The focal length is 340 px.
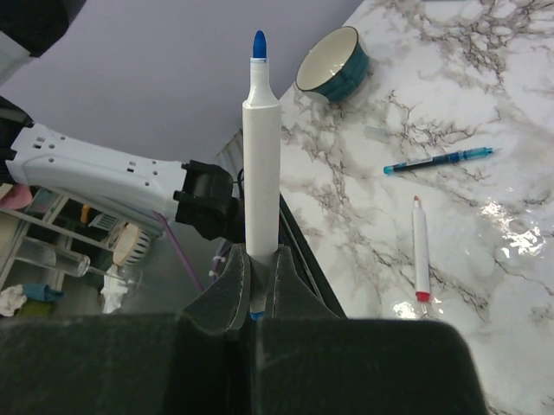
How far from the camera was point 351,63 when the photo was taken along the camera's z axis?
0.462 m

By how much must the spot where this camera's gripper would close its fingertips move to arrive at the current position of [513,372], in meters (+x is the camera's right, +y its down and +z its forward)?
(0.179, 0.101, 0.099)

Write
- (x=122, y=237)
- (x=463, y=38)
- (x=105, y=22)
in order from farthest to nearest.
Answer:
1. (x=122, y=237)
2. (x=105, y=22)
3. (x=463, y=38)

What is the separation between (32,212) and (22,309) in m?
0.724

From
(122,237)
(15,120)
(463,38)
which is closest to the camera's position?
(15,120)

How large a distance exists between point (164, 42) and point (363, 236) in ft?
1.612

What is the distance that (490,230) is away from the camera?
300mm

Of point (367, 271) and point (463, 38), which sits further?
point (463, 38)

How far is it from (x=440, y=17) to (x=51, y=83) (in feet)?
2.074

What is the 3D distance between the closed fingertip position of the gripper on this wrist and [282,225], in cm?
36.1

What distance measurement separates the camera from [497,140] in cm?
33.1

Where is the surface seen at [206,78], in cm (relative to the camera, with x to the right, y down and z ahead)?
(-14.2, -25.5, 65.9)

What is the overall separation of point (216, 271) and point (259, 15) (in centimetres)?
46.5

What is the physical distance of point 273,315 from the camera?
77mm

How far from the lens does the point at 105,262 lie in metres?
2.578

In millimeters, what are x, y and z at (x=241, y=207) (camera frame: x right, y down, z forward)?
(-56, -2, 498)

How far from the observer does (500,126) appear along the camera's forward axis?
0.335m

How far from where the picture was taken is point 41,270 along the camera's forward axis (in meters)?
2.450

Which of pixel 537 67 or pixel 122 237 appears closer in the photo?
pixel 537 67

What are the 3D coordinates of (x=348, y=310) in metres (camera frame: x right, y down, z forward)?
(0.075, 0.110, 0.369)

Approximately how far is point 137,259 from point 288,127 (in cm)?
47.1

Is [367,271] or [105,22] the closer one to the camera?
[367,271]

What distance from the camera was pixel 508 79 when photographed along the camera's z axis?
0.349 m

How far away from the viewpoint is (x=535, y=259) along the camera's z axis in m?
0.268

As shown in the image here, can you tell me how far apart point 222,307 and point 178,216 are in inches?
15.11

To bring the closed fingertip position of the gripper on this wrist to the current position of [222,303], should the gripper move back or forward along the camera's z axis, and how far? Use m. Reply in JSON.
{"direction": "back", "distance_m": 0.063}

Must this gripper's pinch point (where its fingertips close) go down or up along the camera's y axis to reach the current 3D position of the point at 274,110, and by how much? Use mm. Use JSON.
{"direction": "up", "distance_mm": 50}
